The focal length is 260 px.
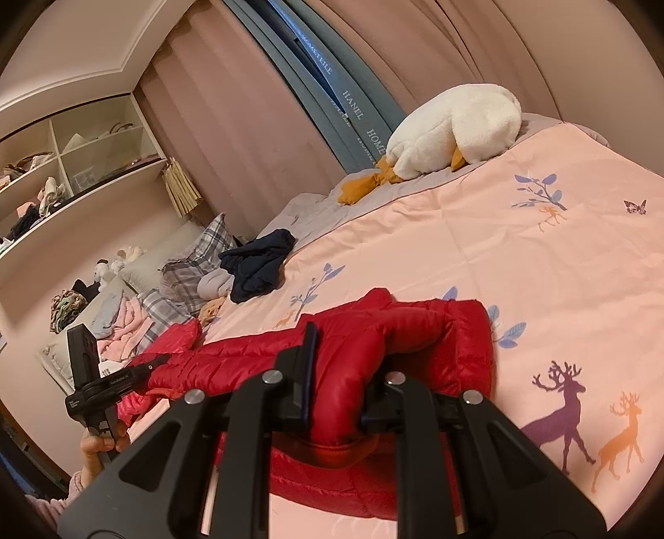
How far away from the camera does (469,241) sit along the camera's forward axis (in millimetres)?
417

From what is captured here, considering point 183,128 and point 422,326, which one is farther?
point 183,128

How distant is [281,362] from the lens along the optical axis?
8.9cm

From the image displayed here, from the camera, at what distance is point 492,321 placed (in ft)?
0.842

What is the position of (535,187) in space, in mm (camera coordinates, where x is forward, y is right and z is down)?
(401, 436, -165)

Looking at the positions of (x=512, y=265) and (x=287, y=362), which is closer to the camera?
(x=287, y=362)

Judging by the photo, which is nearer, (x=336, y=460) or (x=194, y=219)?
(x=336, y=460)

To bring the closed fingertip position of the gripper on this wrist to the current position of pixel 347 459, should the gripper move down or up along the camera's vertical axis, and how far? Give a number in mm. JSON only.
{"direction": "down", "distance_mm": 26}

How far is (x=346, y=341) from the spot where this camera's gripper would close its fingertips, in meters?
0.042

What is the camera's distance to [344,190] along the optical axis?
40.05 inches

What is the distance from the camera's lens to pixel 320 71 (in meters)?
1.084

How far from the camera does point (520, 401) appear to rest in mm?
158

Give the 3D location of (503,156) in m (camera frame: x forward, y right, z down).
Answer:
(0.495, 0.429, -0.270)

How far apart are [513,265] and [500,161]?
36.3cm

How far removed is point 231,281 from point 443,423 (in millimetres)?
1065

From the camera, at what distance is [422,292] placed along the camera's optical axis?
39.1cm

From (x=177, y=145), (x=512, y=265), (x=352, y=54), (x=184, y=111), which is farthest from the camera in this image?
(x=177, y=145)

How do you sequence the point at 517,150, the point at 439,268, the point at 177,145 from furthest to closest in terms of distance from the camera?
the point at 177,145
the point at 517,150
the point at 439,268

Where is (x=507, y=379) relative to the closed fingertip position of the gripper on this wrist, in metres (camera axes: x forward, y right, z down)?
(0.056, 0.168, 0.076)

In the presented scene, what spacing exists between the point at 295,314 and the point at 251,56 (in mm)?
1476

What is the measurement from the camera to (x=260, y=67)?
3.631 feet

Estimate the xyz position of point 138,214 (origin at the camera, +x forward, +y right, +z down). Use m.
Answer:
(1.443, -1.417, -0.359)

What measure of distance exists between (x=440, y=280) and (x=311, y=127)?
1.210 m

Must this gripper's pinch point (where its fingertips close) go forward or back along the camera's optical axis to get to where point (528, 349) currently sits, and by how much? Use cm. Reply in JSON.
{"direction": "forward", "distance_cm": 6.5}

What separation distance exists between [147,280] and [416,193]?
1.457 meters

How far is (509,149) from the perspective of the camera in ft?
1.614

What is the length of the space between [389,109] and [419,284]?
1.082m
